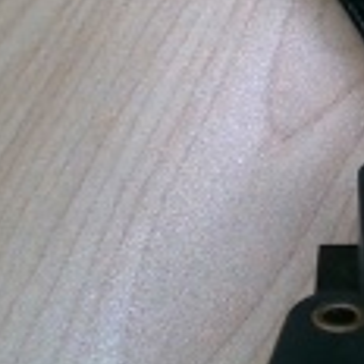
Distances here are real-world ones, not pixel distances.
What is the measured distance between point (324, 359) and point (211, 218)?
56 mm

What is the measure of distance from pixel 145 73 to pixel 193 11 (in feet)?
0.048

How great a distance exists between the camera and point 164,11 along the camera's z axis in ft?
0.420

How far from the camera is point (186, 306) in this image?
115 mm

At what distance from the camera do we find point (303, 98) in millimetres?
121

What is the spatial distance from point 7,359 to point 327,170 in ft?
0.196

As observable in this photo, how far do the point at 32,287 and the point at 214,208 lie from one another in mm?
32

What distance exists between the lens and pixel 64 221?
121mm

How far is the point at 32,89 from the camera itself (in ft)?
0.417

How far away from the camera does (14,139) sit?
0.125 metres

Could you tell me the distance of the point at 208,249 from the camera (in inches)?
4.61

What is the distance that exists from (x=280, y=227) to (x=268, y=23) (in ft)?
0.125

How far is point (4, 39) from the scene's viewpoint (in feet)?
0.427

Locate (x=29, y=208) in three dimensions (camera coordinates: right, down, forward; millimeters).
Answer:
(-24, 4, 122)

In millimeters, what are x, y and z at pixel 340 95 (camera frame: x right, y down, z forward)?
(29, -16, 121)

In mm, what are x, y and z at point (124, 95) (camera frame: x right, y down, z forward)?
(-9, -15, 125)

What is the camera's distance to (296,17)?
125 mm

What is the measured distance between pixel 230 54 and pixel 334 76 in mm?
19
